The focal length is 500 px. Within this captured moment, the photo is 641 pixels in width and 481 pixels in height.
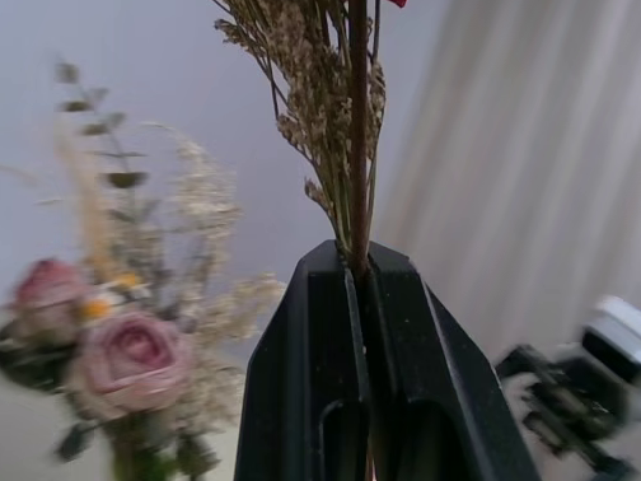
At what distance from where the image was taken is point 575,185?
3.955 feet

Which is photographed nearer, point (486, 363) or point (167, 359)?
point (486, 363)

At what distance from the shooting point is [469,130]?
1376 millimetres

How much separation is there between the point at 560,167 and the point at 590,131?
104mm

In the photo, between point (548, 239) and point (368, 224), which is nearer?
point (368, 224)

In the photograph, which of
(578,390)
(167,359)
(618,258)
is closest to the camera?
(167,359)

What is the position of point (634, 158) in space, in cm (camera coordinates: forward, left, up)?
(112.1, -69.2, 18.2)

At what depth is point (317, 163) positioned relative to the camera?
0.261 feet

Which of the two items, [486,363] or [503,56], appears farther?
[503,56]

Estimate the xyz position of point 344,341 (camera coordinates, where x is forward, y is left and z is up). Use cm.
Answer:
(6.8, -0.3, -1.3)

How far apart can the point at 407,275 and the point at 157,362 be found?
19.1 cm

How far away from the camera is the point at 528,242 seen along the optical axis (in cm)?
128.2

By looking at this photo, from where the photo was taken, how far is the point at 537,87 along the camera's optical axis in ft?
4.14

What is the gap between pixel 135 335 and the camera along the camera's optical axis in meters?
0.23

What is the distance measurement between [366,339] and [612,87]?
4.296 feet

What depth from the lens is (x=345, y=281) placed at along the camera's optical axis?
77 millimetres

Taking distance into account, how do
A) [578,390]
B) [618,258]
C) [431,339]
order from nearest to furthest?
[431,339]
[578,390]
[618,258]

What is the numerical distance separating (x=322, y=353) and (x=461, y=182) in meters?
1.40

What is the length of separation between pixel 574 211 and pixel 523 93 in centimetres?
32.8

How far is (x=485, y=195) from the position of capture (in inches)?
53.30

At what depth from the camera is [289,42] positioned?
79 millimetres

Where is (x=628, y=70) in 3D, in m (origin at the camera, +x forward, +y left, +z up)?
(1.124, -0.688, 0.380)

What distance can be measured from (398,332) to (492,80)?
4.634ft
